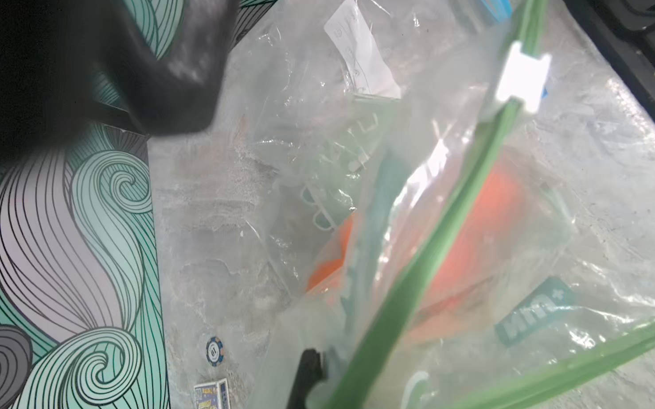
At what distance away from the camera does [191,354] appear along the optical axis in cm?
51.6

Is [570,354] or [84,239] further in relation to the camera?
[84,239]

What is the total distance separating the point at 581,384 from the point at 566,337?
31mm

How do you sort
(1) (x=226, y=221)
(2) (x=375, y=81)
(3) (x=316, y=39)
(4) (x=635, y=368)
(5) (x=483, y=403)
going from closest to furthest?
(4) (x=635, y=368) < (5) (x=483, y=403) < (2) (x=375, y=81) < (3) (x=316, y=39) < (1) (x=226, y=221)

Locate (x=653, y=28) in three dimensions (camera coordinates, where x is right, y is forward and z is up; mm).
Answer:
(248, 224, 127)

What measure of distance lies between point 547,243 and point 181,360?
56.5 cm

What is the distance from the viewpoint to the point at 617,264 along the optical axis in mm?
231

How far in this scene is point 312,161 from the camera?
403mm

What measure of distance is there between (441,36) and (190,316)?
1.801 feet

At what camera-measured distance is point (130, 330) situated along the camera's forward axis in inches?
21.10

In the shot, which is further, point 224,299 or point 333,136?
point 224,299

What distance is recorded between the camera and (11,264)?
45.0cm

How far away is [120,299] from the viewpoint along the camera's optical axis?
541mm

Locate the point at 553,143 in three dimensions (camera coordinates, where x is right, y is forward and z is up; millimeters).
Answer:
(195, 257, 50)

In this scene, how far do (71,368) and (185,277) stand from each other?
7.55 inches

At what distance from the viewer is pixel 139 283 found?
57.5cm

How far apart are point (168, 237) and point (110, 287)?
120 mm

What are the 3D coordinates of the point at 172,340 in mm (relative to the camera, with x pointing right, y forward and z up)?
(-284, 552, -230)

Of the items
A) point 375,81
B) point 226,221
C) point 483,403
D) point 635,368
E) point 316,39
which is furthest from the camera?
point 226,221

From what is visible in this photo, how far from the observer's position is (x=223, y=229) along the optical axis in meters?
0.499

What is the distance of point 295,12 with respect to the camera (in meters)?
0.450

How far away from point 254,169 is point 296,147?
8.9 cm
